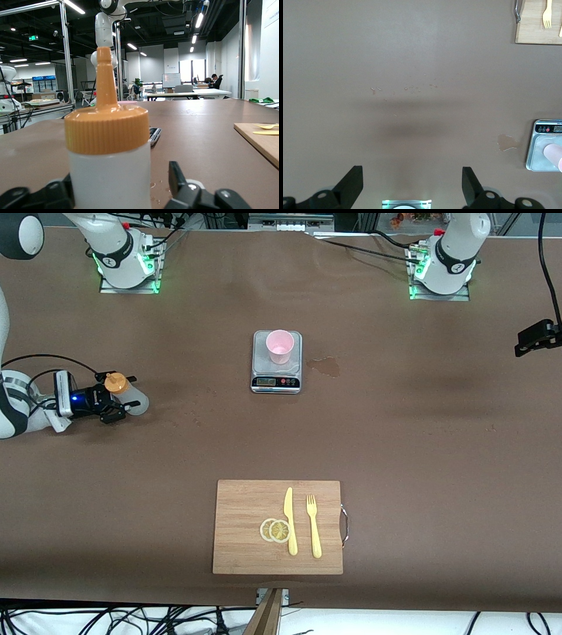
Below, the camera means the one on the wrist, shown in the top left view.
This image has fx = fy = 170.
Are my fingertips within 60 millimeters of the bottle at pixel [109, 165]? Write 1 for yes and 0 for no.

0

